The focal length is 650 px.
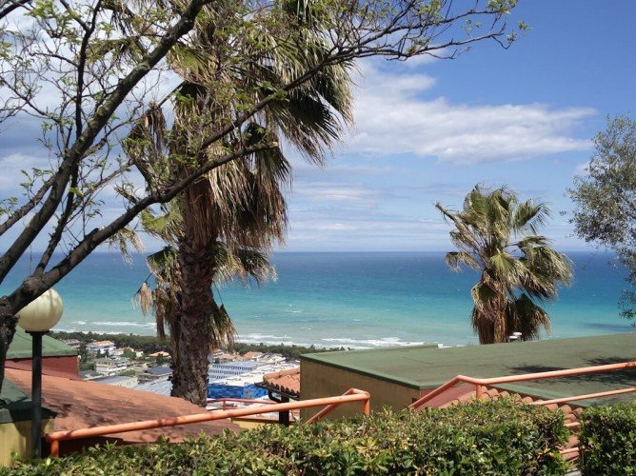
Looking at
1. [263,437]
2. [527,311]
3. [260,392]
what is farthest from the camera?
[260,392]

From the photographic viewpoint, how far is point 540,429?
552cm

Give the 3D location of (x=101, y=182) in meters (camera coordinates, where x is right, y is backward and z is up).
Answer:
(-1.76, -5.29, 0.45)

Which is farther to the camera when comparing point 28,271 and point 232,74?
point 232,74

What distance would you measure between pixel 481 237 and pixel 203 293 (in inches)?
364

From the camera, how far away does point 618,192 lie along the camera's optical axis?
424 inches

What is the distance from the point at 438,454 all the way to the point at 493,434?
1.88 ft

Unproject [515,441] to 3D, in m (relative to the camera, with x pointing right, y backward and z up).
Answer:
(1.61, -5.30, -1.66)

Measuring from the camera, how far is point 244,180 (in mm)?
9648

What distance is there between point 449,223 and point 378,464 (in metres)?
13.7

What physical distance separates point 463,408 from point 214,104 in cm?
411

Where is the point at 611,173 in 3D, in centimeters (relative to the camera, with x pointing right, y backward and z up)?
(492, -1088, 108)

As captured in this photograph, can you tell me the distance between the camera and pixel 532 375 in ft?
20.5

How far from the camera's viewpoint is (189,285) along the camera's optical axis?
10.3 m

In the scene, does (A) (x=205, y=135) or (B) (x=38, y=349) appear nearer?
(B) (x=38, y=349)

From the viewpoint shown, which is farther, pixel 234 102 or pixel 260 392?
pixel 260 392

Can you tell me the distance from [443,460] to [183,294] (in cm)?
637

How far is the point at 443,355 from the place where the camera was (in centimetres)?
1322

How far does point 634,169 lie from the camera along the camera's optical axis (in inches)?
417

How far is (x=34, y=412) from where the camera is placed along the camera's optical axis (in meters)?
4.64

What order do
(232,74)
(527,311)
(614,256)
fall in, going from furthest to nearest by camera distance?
(527,311)
(614,256)
(232,74)

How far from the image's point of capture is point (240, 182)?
9570 millimetres

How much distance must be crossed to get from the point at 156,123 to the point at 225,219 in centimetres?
189
